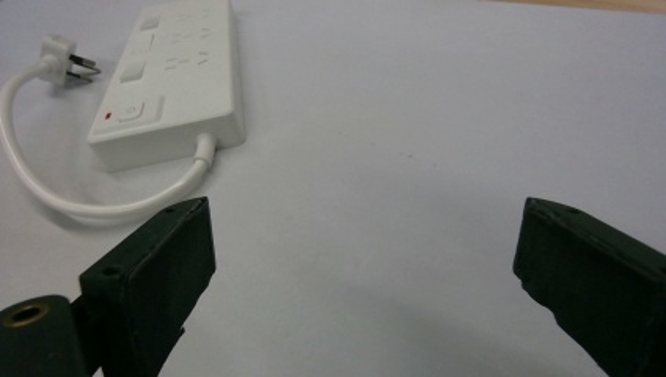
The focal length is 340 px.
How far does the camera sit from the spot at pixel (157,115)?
around 20.3 cm
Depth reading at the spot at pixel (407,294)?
around 14.0 cm
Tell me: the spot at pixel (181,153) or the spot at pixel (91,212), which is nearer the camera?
the spot at pixel (91,212)
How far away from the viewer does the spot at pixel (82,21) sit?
around 39.3 cm
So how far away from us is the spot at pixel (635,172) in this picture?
around 17.1 cm
